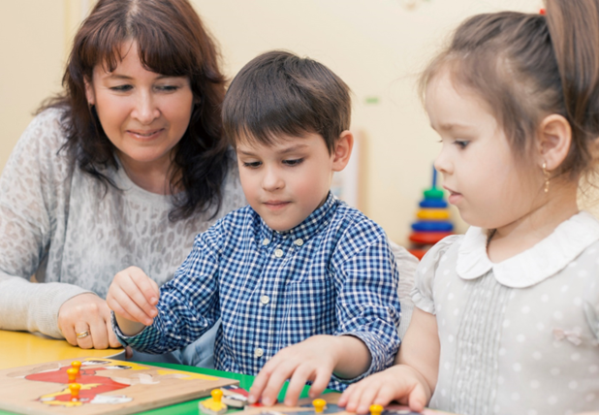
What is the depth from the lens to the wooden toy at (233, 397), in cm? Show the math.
Edges: (222, 395), (248, 395)
Real size parallel to the image plane ≈ 2.8 cm
Size in the image = 248 − 222 = 26 px
Focal length ≈ 650 px
Depth = focal length × real size / size in the image = 650 × 2.8 / 26 = 70.0 cm
